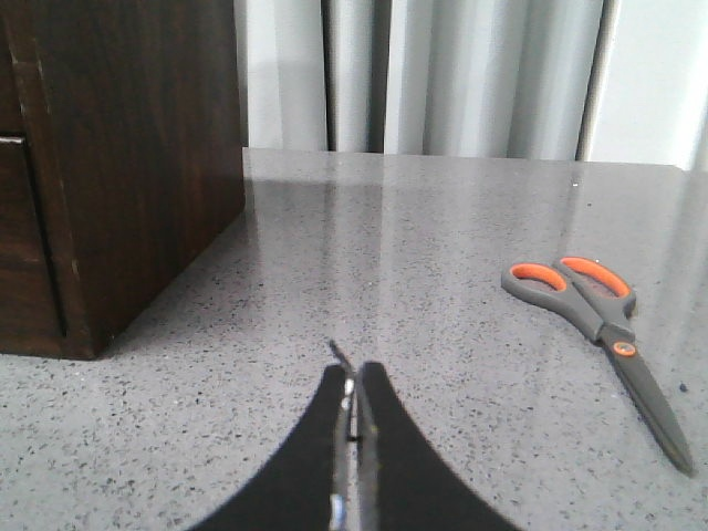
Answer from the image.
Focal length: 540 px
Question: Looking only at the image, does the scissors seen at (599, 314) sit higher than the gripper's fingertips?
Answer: yes

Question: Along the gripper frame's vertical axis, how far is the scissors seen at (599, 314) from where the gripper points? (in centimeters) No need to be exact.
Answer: 8 down

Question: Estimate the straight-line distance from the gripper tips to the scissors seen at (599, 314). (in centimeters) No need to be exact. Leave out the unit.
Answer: 25

